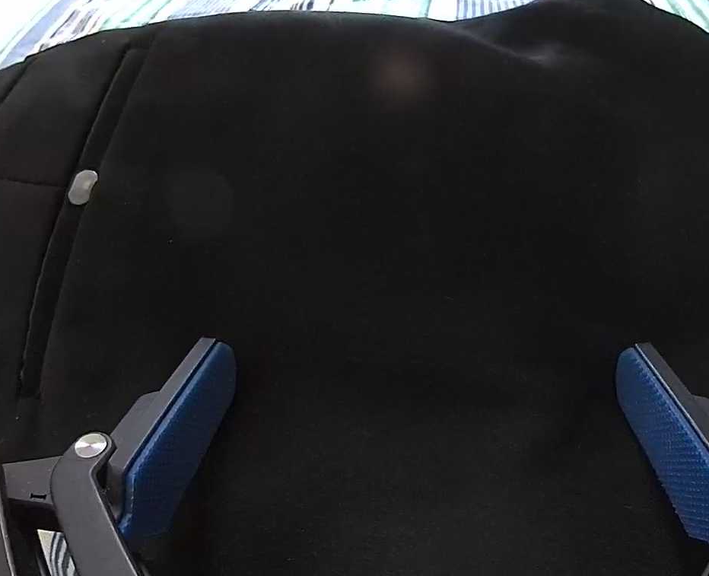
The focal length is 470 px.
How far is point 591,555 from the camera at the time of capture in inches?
3.19

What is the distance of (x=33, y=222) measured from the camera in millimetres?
122

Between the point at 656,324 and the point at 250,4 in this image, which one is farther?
the point at 250,4

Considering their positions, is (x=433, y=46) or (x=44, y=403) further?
(x=433, y=46)

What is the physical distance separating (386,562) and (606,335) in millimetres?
76

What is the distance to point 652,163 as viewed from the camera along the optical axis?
0.126m

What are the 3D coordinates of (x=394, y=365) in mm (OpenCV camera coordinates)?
(9, 18, 108)

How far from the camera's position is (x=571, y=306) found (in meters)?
0.109

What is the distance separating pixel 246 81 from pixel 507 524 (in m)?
0.137

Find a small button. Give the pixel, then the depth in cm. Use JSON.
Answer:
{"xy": [84, 188], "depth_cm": 12.4}

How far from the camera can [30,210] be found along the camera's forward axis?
123mm

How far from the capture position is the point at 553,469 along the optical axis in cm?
9.3

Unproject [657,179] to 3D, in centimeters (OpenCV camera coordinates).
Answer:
(9.6, -3.2, 12.3)

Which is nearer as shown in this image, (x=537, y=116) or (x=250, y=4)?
(x=537, y=116)

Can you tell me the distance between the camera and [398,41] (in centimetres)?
13.2

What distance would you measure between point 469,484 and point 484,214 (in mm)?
67

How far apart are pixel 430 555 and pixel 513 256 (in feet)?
0.247

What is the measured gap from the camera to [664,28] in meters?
0.139
